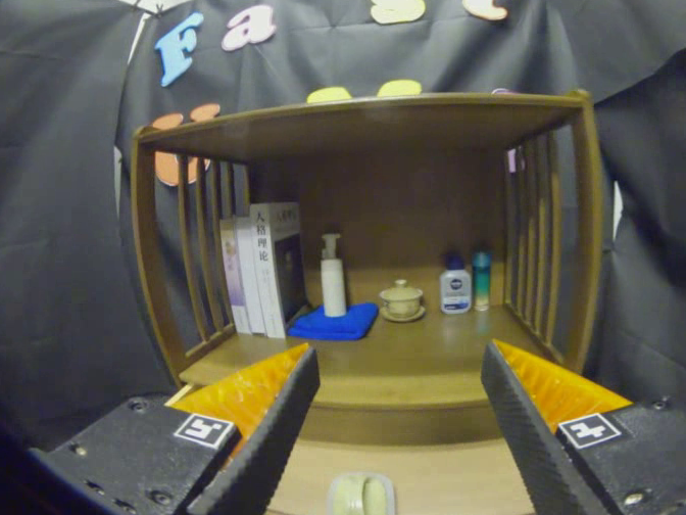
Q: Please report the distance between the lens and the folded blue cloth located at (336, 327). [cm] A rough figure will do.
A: 58
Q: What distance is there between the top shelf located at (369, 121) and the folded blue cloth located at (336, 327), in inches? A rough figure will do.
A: 16
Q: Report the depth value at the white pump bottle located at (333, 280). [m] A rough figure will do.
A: 0.65
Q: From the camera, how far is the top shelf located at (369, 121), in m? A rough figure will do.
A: 0.35
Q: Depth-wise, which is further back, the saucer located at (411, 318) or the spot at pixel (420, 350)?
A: saucer located at (411, 318)
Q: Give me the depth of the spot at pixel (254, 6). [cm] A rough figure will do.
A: 88
